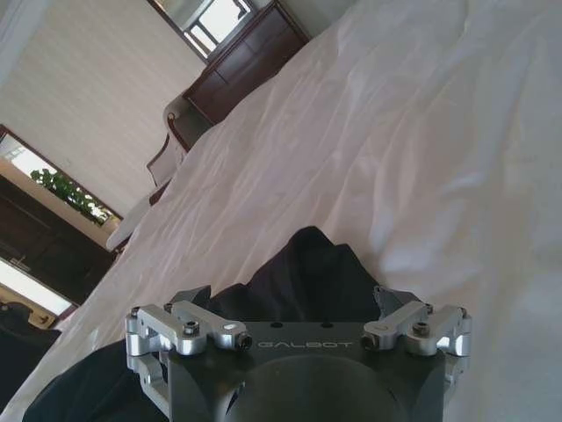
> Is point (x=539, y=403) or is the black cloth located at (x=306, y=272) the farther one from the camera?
The black cloth located at (x=306, y=272).
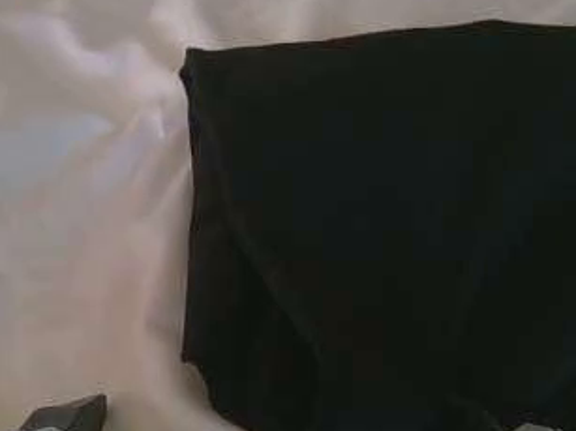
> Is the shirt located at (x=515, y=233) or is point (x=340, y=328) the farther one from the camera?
The shirt located at (x=515, y=233).
